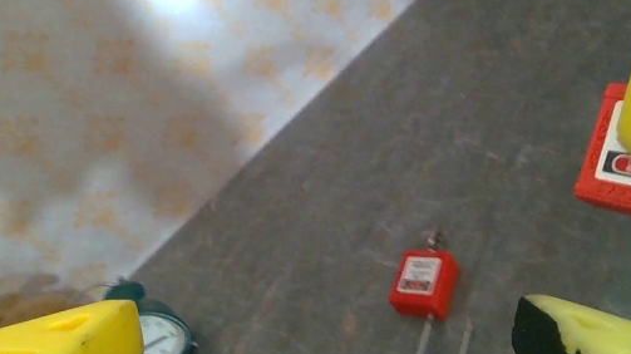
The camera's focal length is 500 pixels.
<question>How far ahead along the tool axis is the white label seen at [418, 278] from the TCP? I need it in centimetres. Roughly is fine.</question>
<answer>22 centimetres along the approach axis.</answer>
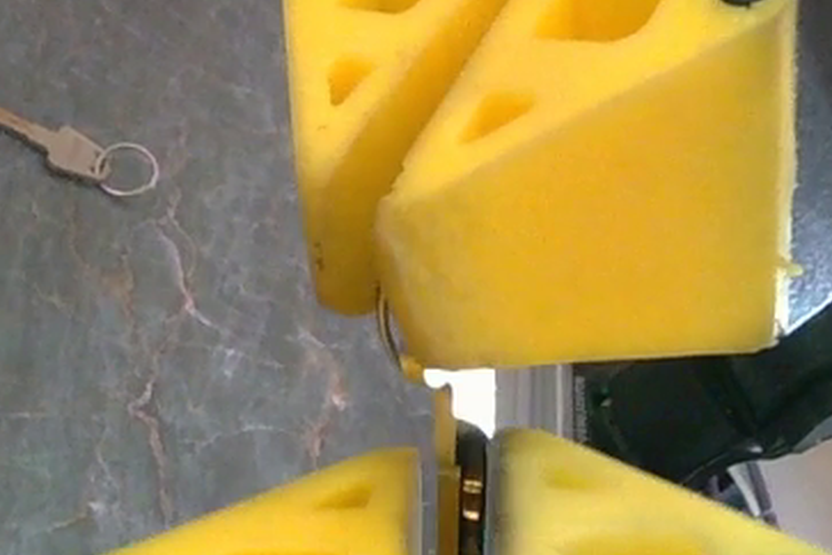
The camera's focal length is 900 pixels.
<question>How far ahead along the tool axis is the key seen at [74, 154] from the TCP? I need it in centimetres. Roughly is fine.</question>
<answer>22 centimetres along the approach axis.</answer>
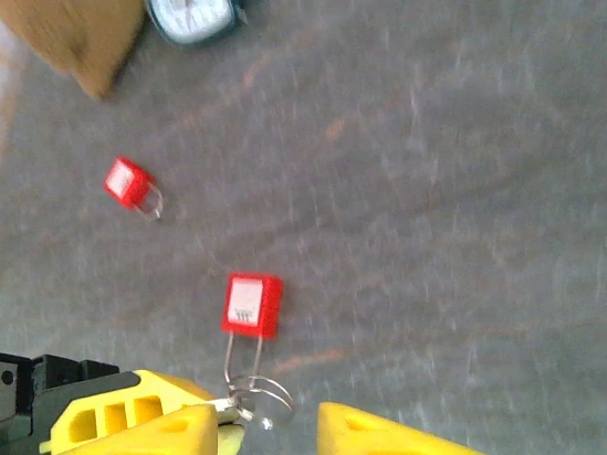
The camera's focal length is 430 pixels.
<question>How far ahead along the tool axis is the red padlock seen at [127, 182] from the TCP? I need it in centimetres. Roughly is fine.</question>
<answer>35 centimetres along the approach axis.</answer>
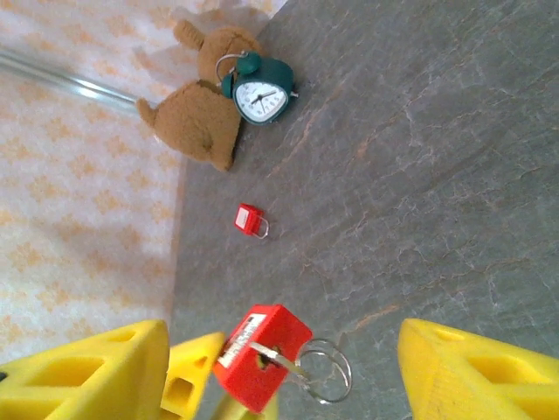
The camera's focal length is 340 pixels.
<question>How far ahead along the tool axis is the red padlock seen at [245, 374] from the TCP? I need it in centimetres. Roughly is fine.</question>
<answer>2 centimetres along the approach axis.</answer>
